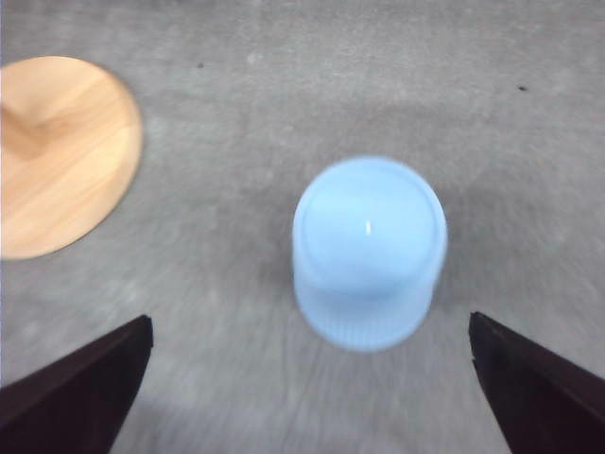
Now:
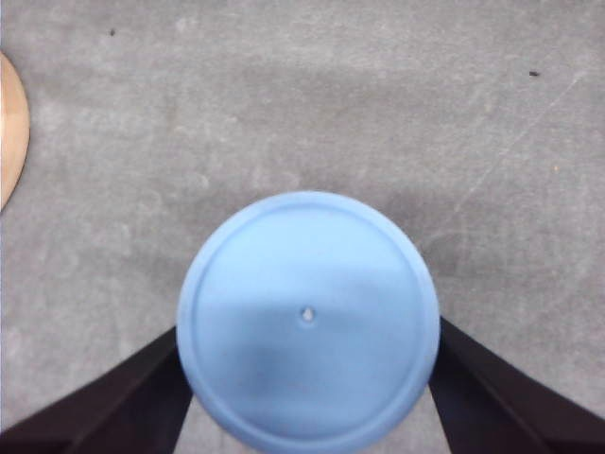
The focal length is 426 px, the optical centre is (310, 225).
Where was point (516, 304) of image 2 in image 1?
[507, 262]
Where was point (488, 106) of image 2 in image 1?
[485, 114]
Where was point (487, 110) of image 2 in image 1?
[484, 116]
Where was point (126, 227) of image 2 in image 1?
[212, 208]
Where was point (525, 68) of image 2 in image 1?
[514, 84]
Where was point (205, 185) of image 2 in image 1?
[270, 177]
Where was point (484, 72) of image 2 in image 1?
[483, 88]
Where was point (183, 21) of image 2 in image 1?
[253, 56]
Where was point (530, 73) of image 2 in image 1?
[519, 88]
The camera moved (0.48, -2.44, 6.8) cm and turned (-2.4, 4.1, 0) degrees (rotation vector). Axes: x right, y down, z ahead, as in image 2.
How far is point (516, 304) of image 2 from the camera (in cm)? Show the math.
Match in image 1: (507, 262)
Lens distortion: small
With the camera's turn undone = (507, 262) rotated by (2.4, -4.1, 0) degrees = (471, 243)
Parallax in y = 243 - 304 = -61 px
Pixels from centre = 243 - 225 = 18 px
Depth = (focal length × move down - pixels from centre × move ahead) / parallax = (426 × (-2.44) - 18 × 6.8) / (-61) = (-1039.44 - 122.4) / (-61) = -1161.84 / (-61) = 19.0 cm
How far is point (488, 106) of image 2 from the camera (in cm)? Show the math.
Match in image 1: (485, 114)
Lens distortion: small
With the camera's turn undone = (485, 114) rotated by (2.4, -4.1, 0) degrees = (452, 98)
Parallax in x = 452 - 488 = -36 px
Pixels from centre = 452 - 310 = 142 px
Depth = (focal length × move right - pixels from centre × move ahead) / parallax = (426 × 0.48 - 142 × 6.8) / (-36) = (204.48 - 965.6) / (-36) = -761.12 / (-36) = 21.1 cm
